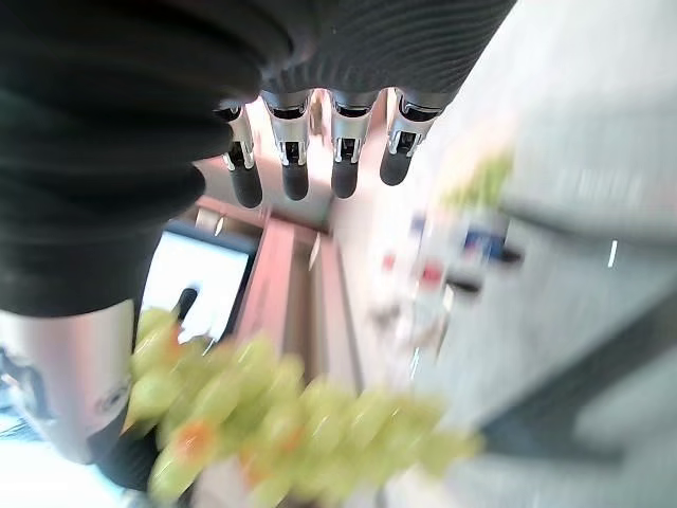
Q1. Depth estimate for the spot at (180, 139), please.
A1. 5.7 cm

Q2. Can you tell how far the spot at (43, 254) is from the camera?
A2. 5.0 cm

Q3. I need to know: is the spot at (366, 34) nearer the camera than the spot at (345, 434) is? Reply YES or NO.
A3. YES

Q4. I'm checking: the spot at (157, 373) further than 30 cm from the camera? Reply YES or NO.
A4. NO

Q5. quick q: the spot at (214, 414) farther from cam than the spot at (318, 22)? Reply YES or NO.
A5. YES

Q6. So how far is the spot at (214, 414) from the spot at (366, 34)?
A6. 16.2 cm

